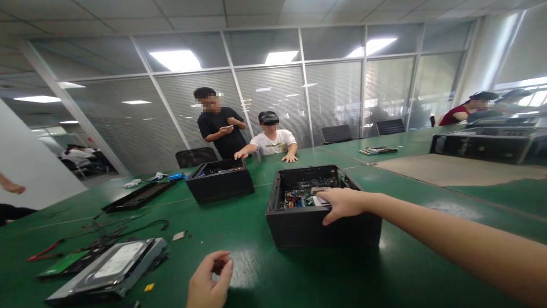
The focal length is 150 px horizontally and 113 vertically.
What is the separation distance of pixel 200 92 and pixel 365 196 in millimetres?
1774

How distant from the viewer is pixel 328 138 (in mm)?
2432

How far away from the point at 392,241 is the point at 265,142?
1462mm

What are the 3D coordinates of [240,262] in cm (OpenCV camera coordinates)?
(-8.6, 37.9, 37.5)

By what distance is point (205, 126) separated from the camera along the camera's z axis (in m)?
1.779

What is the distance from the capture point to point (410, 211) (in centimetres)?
23.3

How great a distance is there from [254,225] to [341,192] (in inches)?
15.25

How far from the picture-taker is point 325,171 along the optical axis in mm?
672

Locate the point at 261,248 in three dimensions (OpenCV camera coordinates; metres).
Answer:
(-0.035, 0.366, 0.417)

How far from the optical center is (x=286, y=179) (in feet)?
2.316

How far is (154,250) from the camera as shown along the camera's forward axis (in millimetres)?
441

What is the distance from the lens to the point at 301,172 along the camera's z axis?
691mm

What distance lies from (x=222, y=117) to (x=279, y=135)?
701 millimetres

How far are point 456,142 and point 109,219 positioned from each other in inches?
78.95

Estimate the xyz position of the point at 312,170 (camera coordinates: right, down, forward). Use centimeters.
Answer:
(17.6, 9.9, 68.2)

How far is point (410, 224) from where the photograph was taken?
22.8 centimetres

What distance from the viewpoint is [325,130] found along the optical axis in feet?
8.112

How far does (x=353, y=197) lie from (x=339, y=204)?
0.038 meters
